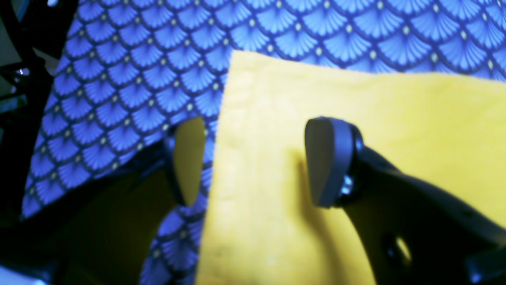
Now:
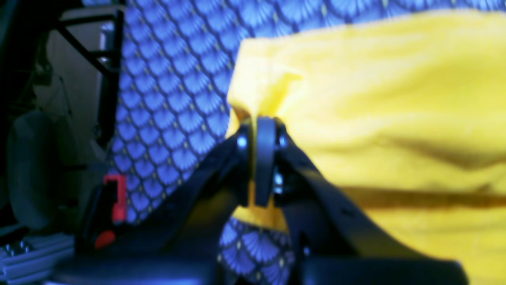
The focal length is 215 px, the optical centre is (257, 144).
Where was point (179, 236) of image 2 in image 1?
on the gripper
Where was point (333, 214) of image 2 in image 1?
on the gripper
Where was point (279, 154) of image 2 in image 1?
on the gripper
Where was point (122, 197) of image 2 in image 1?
out of view
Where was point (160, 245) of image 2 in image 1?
on the gripper
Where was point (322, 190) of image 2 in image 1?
on the gripper
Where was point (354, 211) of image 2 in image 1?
on the gripper
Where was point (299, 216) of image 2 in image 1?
on the gripper
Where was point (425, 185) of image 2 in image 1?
out of view
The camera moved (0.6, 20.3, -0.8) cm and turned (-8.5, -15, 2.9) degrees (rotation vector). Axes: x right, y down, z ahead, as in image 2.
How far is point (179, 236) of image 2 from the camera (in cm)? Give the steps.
In image 1: it moves with the camera, so can't triangulate
Depth ≈ 5.5 cm
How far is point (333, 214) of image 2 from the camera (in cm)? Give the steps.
In image 1: it moves with the camera, so can't triangulate
Depth ≈ 6.1 cm
